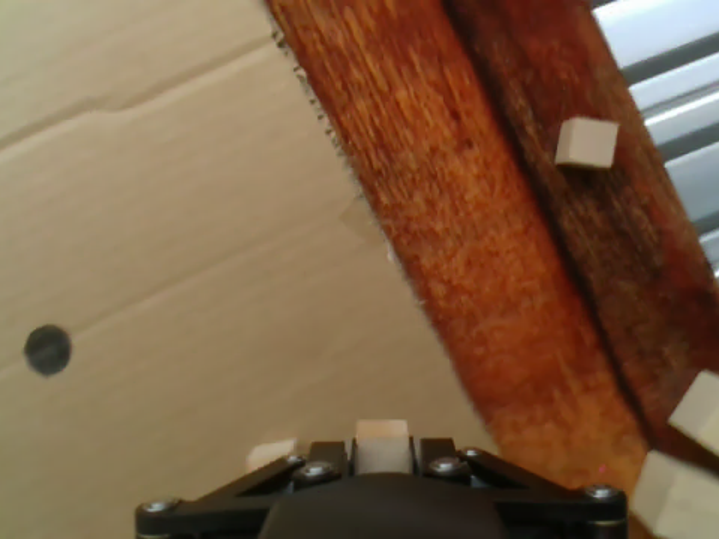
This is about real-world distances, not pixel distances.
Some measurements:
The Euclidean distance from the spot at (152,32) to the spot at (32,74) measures 0.055 m.
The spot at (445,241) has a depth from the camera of 0.317 m.
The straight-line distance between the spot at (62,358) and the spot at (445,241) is 0.181 m.
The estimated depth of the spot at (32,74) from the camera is 0.307 m.
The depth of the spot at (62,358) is 0.312 m.
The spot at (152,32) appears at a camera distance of 0.306 m.
